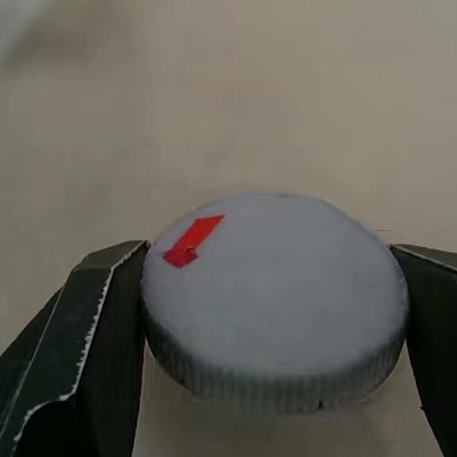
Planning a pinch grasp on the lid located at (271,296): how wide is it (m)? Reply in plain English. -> Just about 0.044 m.
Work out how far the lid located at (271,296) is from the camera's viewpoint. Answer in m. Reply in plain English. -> Close to 0.084 m.
